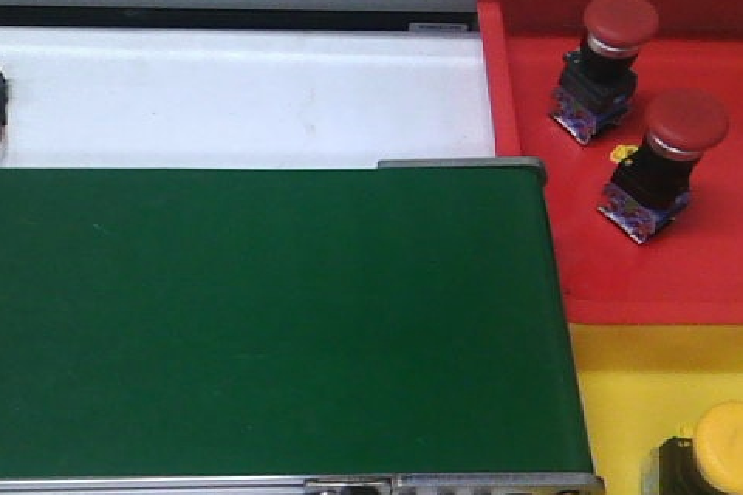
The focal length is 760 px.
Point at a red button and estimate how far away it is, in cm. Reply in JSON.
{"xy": [621, 19], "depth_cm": 39.0}
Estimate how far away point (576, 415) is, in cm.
29.8
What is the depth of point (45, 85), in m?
0.47
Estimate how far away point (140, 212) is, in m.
0.34
